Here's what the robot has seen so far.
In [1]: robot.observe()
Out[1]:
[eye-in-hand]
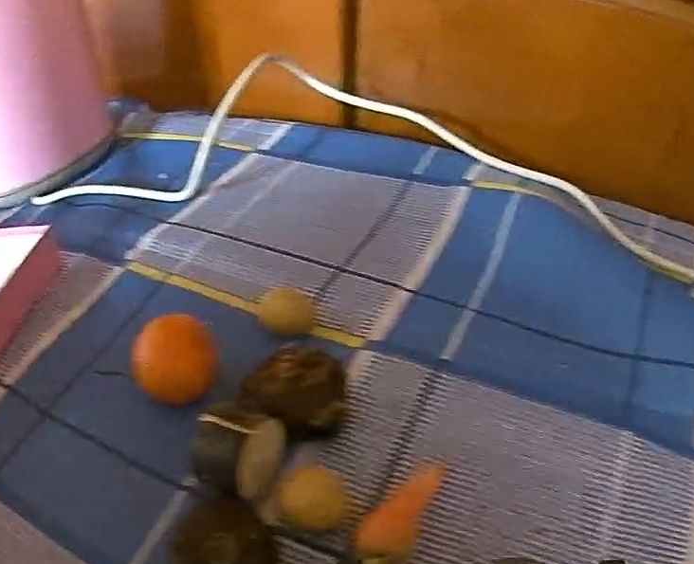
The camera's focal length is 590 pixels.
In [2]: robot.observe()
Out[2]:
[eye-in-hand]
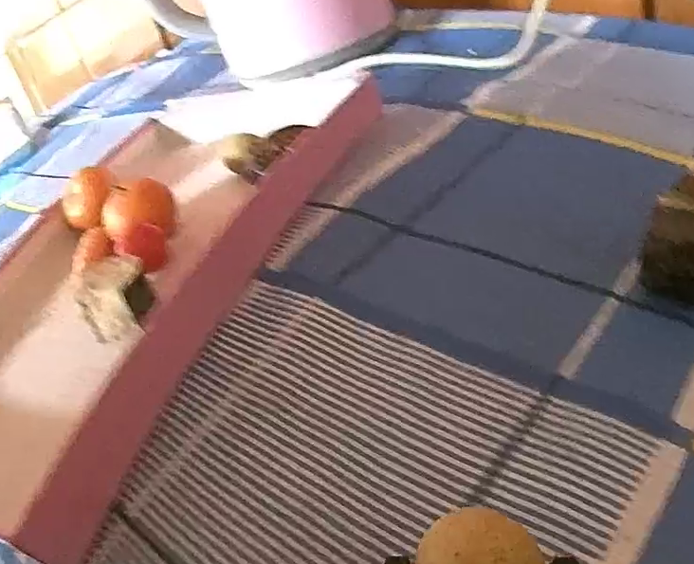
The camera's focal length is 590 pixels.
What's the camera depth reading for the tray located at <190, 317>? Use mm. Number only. 214
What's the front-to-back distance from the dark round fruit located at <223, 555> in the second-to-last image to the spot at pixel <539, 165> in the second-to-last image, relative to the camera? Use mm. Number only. 256
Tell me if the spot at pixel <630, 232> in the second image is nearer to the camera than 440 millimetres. Yes.
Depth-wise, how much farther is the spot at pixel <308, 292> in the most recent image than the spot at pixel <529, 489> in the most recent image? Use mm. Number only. 91
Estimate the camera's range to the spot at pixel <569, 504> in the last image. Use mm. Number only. 134
